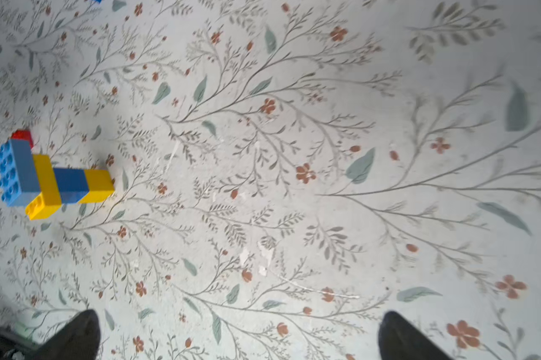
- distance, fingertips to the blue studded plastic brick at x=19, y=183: 30.9 cm
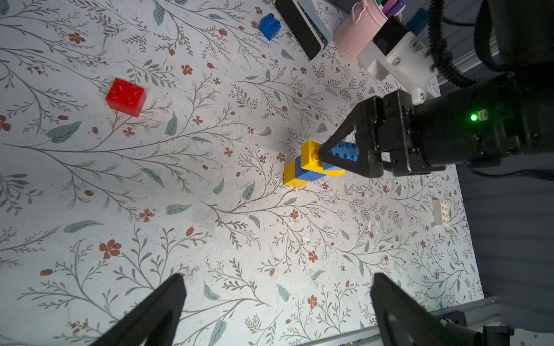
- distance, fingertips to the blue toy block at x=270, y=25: 42.4 cm
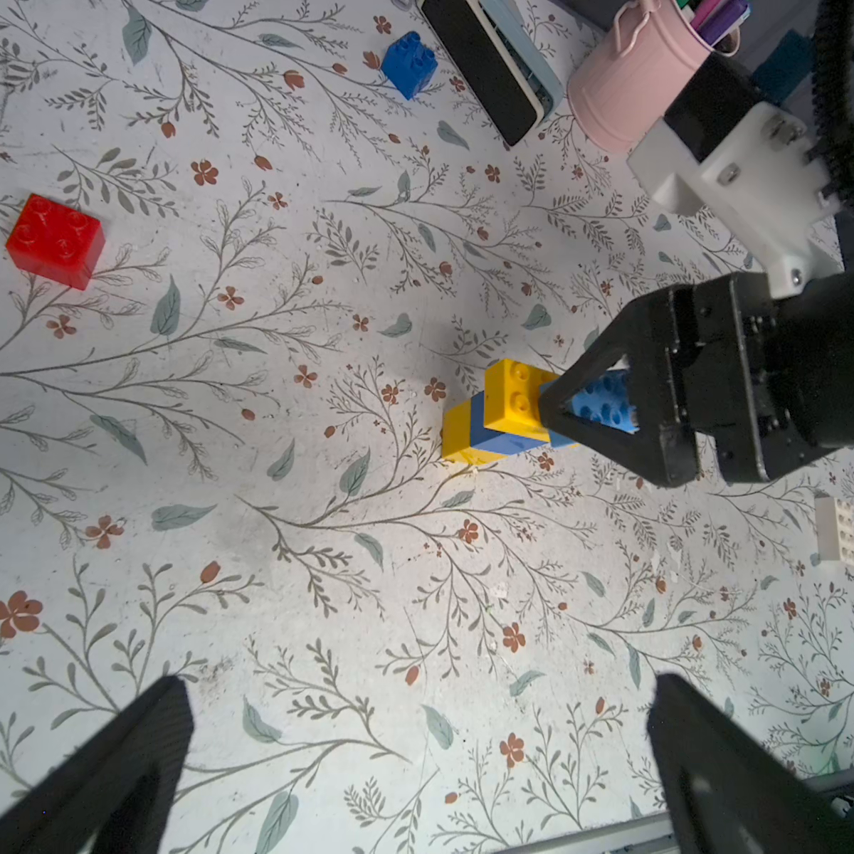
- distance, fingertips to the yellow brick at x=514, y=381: 17.3 cm
